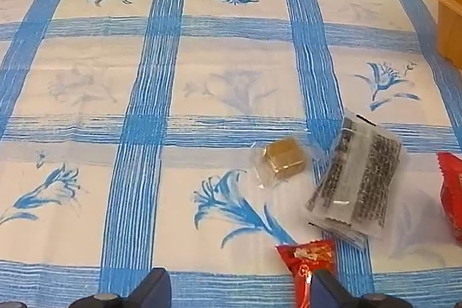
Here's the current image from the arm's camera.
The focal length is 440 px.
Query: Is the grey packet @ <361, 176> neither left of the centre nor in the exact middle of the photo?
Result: yes
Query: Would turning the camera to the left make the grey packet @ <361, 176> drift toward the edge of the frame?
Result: yes
